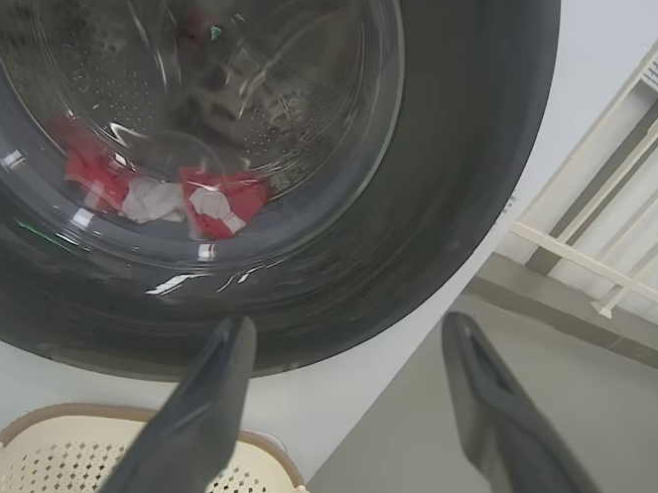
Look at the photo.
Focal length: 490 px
Query: Depth estimate for point 448,96, please. No need to be exact.
Result: About 32 centimetres
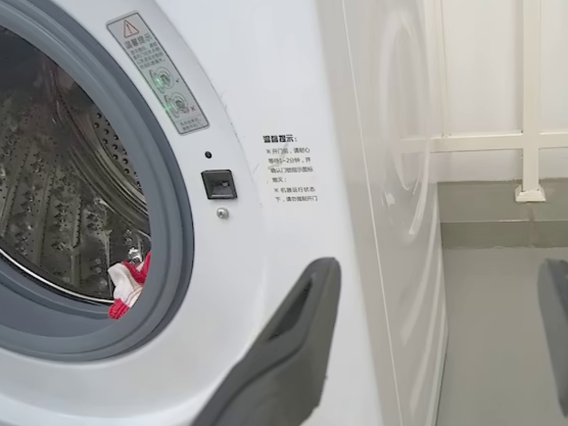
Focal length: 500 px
Query: Depth estimate for point 40,71, please. No need to be exact.
Result: About 74 centimetres
